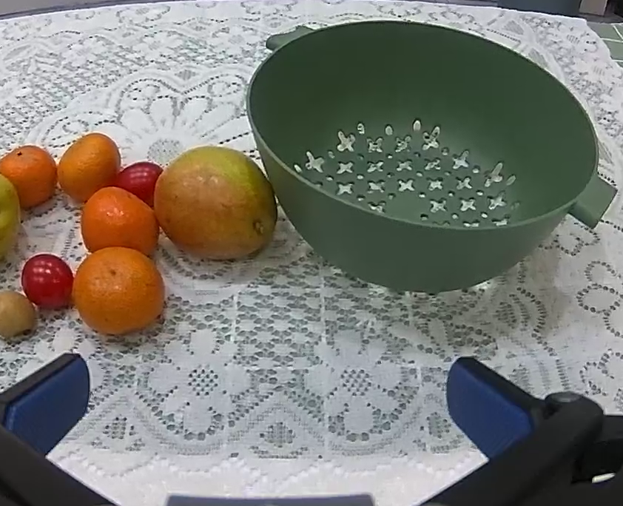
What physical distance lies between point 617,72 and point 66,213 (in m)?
0.537

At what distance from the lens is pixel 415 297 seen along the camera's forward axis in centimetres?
30.7

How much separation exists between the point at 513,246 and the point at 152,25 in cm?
44.6

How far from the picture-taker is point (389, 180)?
14.43 inches

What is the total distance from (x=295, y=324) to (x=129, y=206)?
0.111 m

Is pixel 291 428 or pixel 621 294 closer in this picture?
pixel 291 428

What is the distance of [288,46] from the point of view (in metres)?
0.324

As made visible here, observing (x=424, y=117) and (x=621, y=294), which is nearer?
(x=621, y=294)

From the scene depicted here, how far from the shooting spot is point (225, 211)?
0.284 meters

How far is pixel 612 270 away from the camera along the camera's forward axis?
1.052ft

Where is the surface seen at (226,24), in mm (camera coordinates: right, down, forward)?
(-85, -233, 526)

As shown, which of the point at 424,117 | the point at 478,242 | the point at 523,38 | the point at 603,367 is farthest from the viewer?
the point at 523,38

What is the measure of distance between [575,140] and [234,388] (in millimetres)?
237

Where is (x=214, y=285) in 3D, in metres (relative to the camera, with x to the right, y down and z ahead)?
(-0.055, 0.018, 0.309)

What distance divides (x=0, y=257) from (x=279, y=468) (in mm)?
204

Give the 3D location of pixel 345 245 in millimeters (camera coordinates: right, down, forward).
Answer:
(16, -3, 262)

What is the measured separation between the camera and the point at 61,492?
0.060 meters

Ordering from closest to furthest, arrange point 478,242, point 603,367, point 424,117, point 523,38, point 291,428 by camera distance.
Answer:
1. point 478,242
2. point 291,428
3. point 603,367
4. point 424,117
5. point 523,38

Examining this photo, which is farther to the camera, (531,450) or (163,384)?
(163,384)

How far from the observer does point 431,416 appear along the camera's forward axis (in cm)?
25.9

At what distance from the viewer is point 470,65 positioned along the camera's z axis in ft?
1.166

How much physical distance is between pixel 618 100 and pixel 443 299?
0.321m

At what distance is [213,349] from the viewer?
282mm
